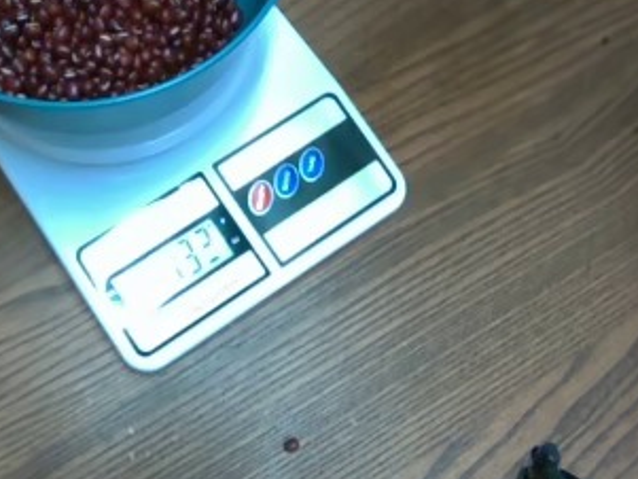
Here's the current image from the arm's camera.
### Could you check which is nearer to the camera, the spot at pixel (x=550, y=213) or the spot at pixel (x=71, y=361)?
The spot at pixel (x=71, y=361).

### I want to know how far the spot at pixel (x=501, y=444) is from the camera. [cm]
Around 32.0 centimeters.

### What is the direct line distance between the spot at pixel (x=501, y=444) and the spot at pixel (x=545, y=441)? [cm]
Around 2.0 centimeters.

### how about the spot at pixel (x=547, y=282), is it farther than 20 centimeters from the camera
Write 1 for yes and 0 for no.
1

### Is the spot at pixel (x=609, y=62) located more distant from the camera compared to the spot at pixel (x=545, y=441)? Write 1 for yes and 0 for no.
1

